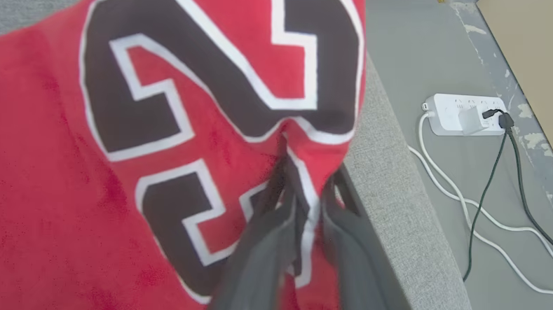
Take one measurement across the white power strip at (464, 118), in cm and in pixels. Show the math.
Real size ~ 9.3 cm
Endpoints: (464, 95), (464, 135)
Size in pixels = 135 - 95 = 40 px
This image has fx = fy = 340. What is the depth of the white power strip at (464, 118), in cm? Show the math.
Distance from the camera = focal length * real size / size in pixels = 340 * 9.3 / 40 = 79.1 cm
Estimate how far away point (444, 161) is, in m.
0.700
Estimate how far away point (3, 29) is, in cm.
15.2
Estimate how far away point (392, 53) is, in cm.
74.0
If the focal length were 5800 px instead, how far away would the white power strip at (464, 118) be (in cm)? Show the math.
Distance from the camera = focal length * real size / size in pixels = 5800 * 9.3 / 40 = 1348.5 cm
